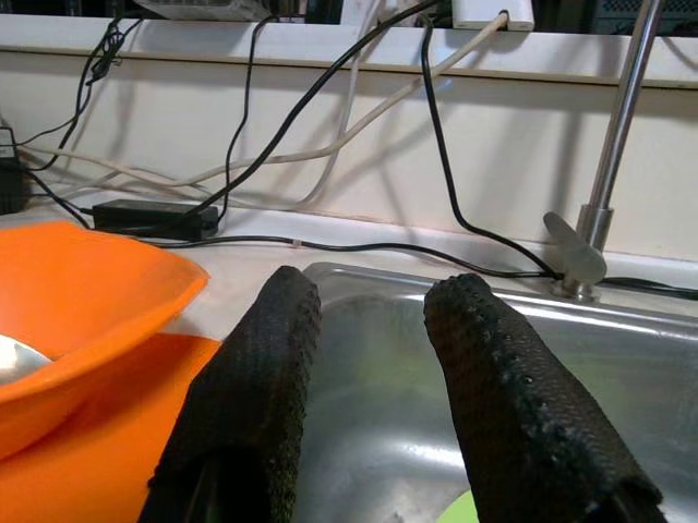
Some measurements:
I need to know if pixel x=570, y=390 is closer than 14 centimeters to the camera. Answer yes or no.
yes
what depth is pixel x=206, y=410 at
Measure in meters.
0.061
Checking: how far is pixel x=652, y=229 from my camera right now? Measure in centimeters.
44.9
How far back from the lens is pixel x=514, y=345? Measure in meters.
0.071
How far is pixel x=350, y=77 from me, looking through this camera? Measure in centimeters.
42.6
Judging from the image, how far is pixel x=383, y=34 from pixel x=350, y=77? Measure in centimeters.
5.5
